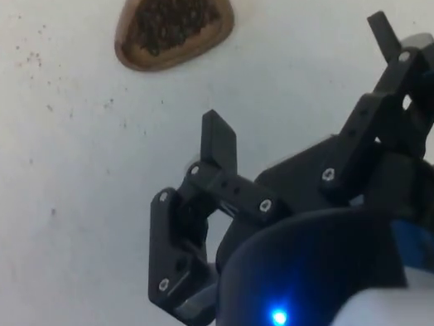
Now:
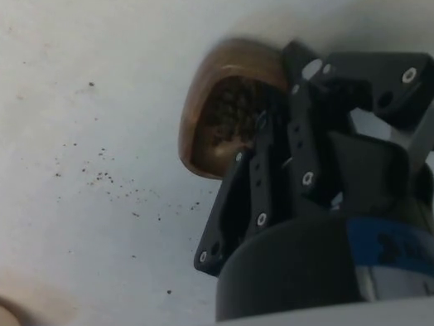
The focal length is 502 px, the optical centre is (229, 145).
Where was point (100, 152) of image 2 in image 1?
[40, 29]
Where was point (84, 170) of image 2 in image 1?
[17, 48]
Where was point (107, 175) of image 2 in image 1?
[37, 56]
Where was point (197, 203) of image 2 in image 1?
[111, 100]
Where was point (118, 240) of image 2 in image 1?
[22, 138]
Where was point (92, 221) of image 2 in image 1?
[3, 110]
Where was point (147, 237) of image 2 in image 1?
[52, 137]
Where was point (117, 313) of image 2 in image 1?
out of view
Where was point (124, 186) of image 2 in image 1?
[50, 71]
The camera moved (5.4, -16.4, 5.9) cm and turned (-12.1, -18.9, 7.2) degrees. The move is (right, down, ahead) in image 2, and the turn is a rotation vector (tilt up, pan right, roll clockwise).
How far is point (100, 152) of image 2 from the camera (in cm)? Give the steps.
In image 1: (40, 29)
Lens distortion: small
With the camera's turn undone = (40, 29) rotated by (12.1, 18.9, -7.2) degrees = (188, -63)
Parallax in y = -63 − 152 = -215 px
Pixels from centre = -63 − 145 = -208 px
Depth = (focal length × move down − pixels from centre × move ahead) ÷ parallax = (502 × (-16.4) − (-208) × 5.9) ÷ (-215) = (-8232.8 − (-1227.2)) ÷ (-215) = -7005.6 ÷ (-215) = 32.6 cm
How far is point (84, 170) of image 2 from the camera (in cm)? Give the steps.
In image 1: (17, 48)
Lens distortion: small
With the camera's turn undone = (17, 48) rotated by (12.1, 18.9, -7.2) degrees = (171, -38)
Parallax in y = -38 − 170 = -208 px
Pixels from centre = -38 − 145 = -183 px
Depth = (focal length × move down − pixels from centre × move ahead) ÷ parallax = (502 × (-16.4) − (-183) × 5.9) ÷ (-208) = (-8232.8 − (-1079.7)) ÷ (-208) = -7153.1 ÷ (-208) = 34.4 cm
